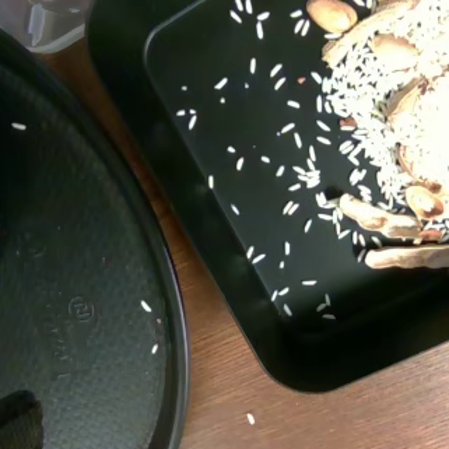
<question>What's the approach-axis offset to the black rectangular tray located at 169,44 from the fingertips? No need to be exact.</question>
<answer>15 centimeters along the approach axis.</answer>
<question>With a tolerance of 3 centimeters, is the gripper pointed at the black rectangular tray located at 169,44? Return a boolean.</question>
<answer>False</answer>
